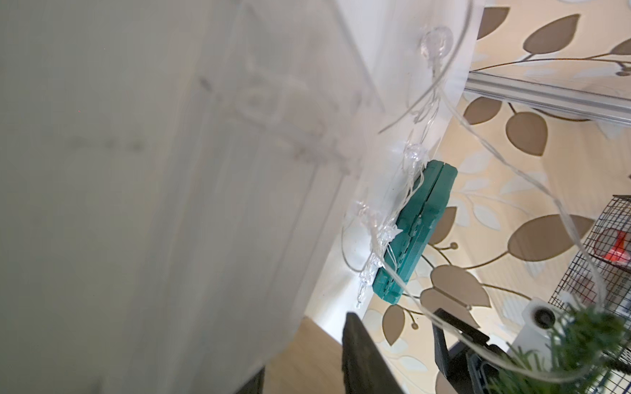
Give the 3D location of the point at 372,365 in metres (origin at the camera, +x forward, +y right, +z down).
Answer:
(0.070, 0.016, 0.044)

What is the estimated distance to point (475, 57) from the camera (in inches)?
19.40

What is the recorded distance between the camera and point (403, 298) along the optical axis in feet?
2.25

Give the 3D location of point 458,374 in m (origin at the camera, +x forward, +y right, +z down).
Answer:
(0.312, 0.176, 0.205)

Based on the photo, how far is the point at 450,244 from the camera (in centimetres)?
63.3

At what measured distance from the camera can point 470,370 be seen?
27.5cm

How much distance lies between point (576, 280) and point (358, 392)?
0.64 metres

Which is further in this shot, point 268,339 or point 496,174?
point 496,174

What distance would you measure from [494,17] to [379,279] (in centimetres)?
44.9

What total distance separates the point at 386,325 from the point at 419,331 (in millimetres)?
87

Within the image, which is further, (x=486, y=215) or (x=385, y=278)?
(x=486, y=215)

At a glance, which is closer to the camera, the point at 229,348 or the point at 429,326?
the point at 229,348

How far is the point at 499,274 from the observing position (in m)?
0.59

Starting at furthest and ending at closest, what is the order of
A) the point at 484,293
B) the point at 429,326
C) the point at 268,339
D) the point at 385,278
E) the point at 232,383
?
the point at 429,326 → the point at 484,293 → the point at 385,278 → the point at 268,339 → the point at 232,383

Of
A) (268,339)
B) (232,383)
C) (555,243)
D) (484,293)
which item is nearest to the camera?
(232,383)

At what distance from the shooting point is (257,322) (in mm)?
96

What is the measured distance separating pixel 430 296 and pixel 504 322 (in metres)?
0.15

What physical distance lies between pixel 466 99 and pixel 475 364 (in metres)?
0.55

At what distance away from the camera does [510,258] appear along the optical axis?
58.0cm

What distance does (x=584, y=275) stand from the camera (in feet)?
1.53

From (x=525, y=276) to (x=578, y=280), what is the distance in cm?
9.4

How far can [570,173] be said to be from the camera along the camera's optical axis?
20.82 inches

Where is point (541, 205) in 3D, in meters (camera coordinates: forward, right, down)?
(0.551, 0.494, 0.017)
